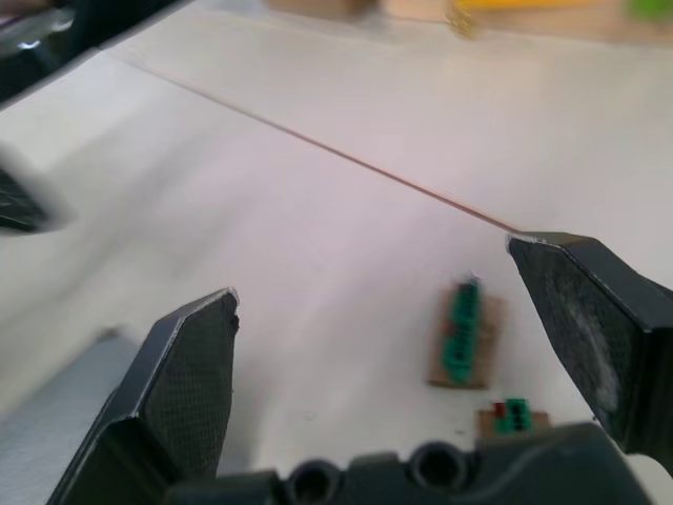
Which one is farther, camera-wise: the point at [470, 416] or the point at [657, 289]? The point at [470, 416].
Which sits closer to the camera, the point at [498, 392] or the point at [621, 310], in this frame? The point at [621, 310] is closer to the camera.
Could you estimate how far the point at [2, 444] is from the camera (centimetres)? Approximately 16.6 cm.
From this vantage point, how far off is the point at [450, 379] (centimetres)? Somewhere near 15.3 cm.
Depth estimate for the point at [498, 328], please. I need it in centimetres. The depth is 16.4 cm.
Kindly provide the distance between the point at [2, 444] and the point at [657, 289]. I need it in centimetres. Around 22.5 cm.
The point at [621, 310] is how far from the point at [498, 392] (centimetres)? I'd say 10.0 cm.
